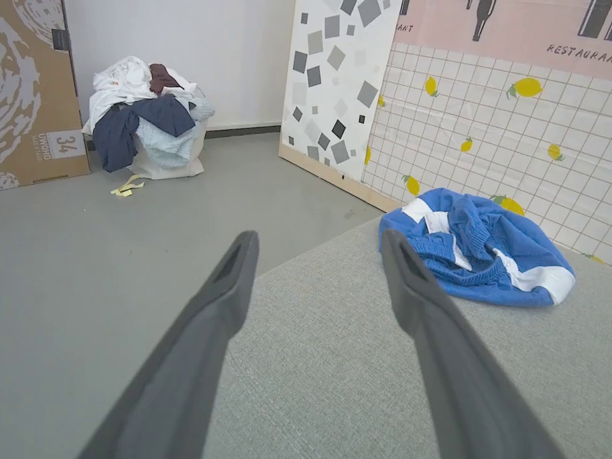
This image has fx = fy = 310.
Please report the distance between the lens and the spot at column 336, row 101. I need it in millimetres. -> Maybe 1285 mm.
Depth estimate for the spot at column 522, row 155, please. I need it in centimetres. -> The camera is 88.2 cm from the spot at column 522, row 155.
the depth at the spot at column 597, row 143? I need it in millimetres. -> 752 mm, roughly.
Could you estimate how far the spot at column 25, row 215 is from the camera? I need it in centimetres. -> Close to 101.1 cm.
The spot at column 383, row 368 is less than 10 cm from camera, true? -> No
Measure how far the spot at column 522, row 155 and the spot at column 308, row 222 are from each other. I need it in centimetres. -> approx 71.6 cm
